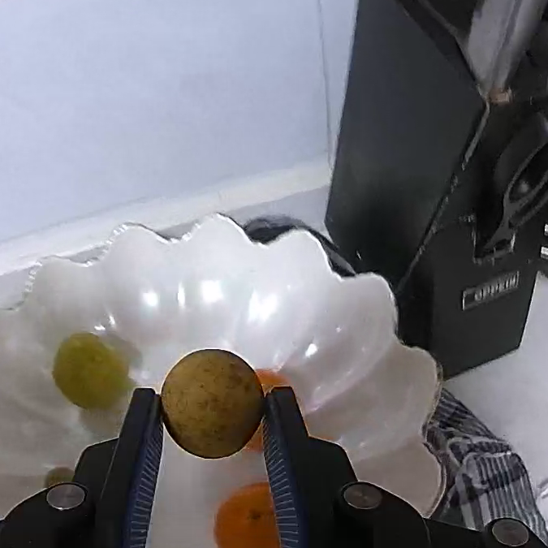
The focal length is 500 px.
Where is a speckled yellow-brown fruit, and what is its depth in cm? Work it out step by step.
Pixel: (211, 403)
Opposite edges: (212, 349), (212, 459)
Apparent size = 459 - 349 = 110 px
True size ≈ 2.7 cm
Distance from the camera = focal length · true size / apparent size = 500 · 2.7 / 110 = 12.3 cm
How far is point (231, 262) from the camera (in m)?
0.33
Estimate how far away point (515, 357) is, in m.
0.29
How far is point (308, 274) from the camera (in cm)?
30.6
